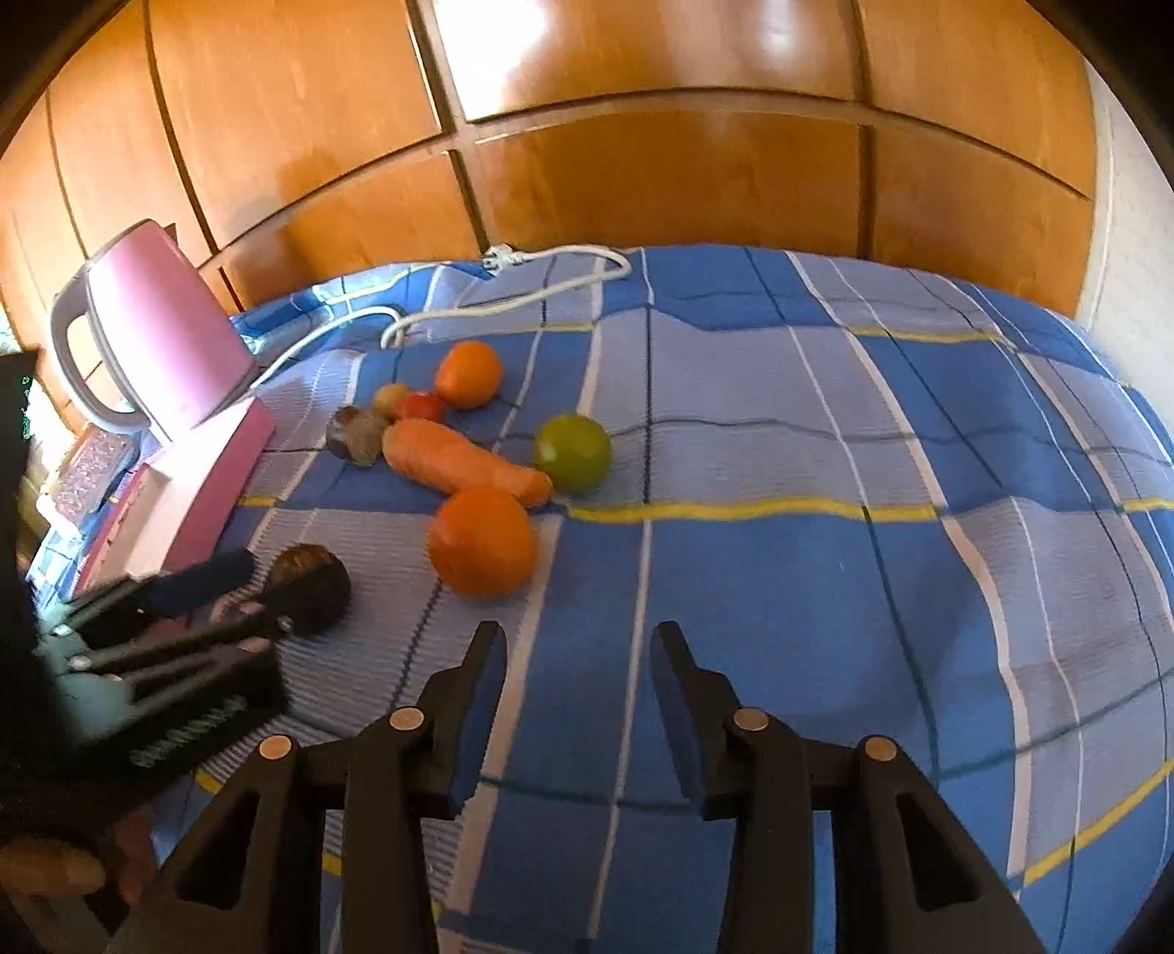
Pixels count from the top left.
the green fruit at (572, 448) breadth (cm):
3.1
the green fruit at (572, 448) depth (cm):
17.8
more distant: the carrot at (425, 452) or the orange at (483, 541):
carrot
